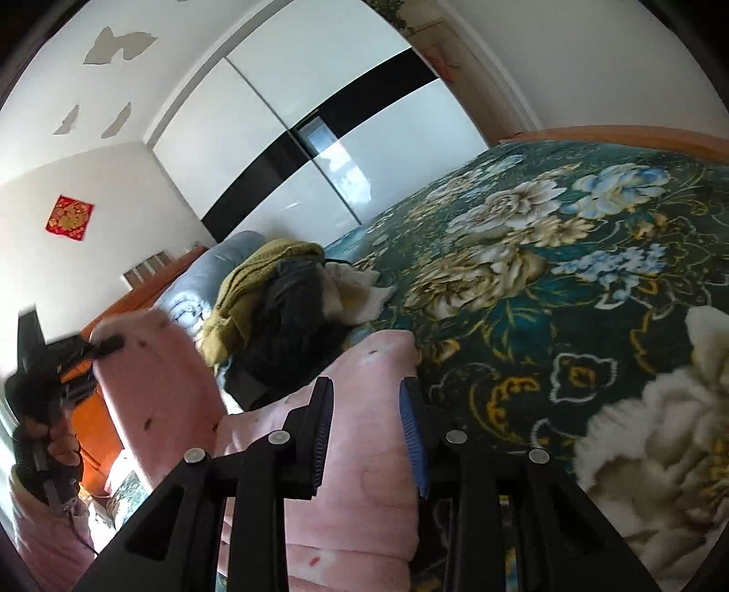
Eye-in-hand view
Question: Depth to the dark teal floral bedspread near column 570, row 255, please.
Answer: Roughly 24.5cm.

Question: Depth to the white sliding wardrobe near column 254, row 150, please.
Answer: Roughly 162.5cm.

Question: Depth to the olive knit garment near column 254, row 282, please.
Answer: Roughly 42.9cm.

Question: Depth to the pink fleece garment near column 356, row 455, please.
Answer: Roughly 15.7cm.

